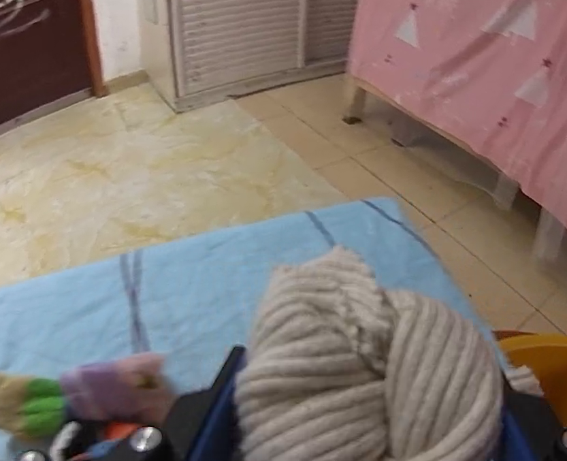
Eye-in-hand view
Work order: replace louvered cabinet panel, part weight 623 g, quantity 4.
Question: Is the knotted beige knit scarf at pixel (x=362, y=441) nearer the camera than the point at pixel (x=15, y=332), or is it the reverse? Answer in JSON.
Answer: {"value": "knotted beige knit scarf"}

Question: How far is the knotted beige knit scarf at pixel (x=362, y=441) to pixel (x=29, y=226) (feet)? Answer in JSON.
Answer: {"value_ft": 5.8}

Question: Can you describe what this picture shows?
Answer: In a room with a tiled floor, a chunky beige knit item is held up close over a blue-covered surface, with a pink draped piece of furniture and a slatted cabinet behind.

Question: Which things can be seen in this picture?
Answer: Beige knit item, blue cloth, colorful soft object, pink cover with white triangles, louvered cabinet, dark door, tiled floor

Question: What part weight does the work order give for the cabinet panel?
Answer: The work order gives a part weight of 623 g.

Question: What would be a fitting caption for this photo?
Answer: A gripper holds a bundle of ribbed beige knit fabric above a light blue cloth.

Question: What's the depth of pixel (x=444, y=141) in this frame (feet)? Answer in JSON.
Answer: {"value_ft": 5.8}

